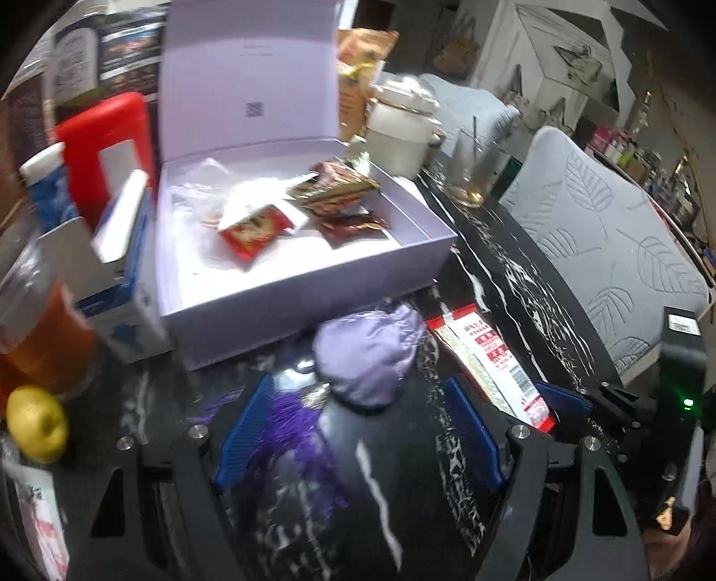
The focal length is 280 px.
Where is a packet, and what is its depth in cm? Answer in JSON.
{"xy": [463, 331], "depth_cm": 21.5}
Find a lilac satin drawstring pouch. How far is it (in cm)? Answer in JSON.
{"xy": [364, 351], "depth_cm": 16.1}
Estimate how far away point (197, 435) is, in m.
0.07
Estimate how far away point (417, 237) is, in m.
0.26
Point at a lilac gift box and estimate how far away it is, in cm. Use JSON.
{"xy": [249, 81], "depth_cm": 22.0}
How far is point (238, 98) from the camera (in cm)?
22.5
